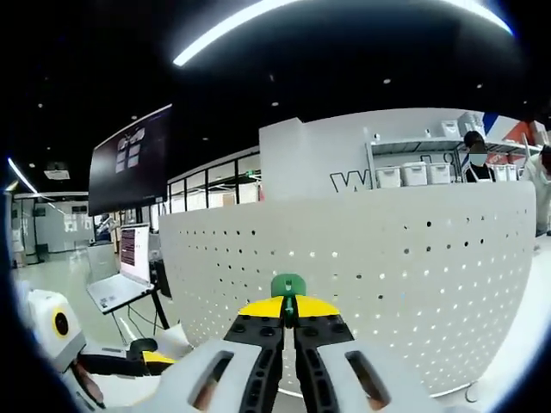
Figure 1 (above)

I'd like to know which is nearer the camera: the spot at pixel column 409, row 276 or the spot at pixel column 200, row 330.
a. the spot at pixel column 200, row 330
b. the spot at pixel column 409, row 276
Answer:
b
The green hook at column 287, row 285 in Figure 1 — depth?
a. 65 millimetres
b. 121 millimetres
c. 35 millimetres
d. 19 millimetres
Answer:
b
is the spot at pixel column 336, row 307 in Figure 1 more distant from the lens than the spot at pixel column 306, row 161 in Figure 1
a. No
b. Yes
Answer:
a
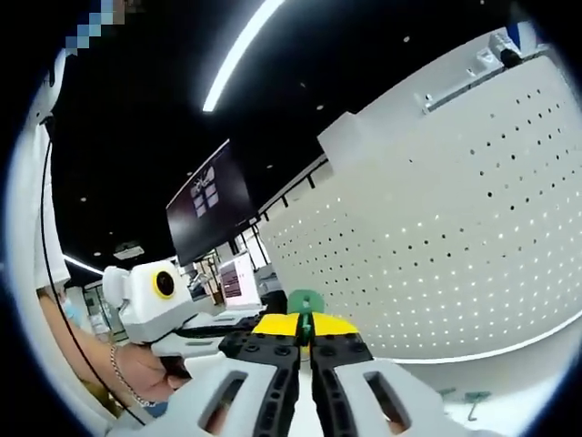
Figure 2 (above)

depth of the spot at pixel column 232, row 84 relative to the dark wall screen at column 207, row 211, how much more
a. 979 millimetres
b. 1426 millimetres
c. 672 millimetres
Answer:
a
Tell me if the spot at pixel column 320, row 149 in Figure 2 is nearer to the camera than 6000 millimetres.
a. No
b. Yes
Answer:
b
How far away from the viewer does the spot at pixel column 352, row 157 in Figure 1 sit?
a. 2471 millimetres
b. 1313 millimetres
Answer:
a
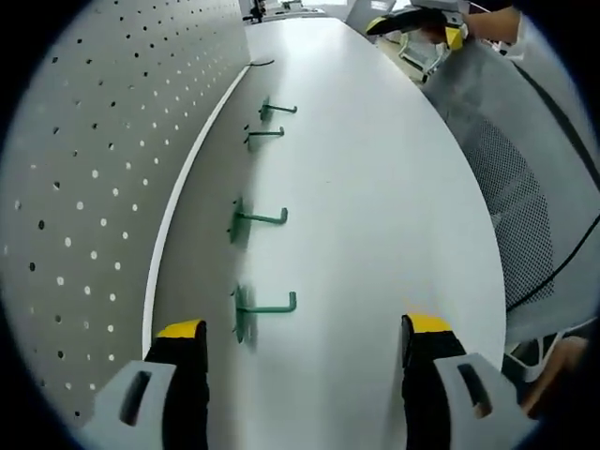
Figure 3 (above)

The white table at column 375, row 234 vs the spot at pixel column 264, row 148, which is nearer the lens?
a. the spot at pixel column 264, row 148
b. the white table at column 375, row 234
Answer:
b
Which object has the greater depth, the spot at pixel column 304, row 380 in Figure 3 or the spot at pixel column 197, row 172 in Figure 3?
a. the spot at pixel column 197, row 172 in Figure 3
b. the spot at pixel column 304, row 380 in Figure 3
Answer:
a
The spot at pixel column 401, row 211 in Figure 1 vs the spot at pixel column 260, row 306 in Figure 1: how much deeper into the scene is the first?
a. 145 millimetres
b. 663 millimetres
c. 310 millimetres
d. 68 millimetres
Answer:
d
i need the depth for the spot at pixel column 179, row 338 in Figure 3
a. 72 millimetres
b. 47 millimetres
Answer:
a
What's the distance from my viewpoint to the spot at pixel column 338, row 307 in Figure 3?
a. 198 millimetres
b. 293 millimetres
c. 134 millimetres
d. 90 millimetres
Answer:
c
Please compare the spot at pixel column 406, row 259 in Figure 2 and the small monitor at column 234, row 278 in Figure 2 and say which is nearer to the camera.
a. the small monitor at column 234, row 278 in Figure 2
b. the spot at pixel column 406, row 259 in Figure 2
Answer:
b
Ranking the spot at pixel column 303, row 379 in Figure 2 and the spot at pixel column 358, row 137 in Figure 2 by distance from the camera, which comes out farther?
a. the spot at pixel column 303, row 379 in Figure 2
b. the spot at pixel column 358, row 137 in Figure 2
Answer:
b
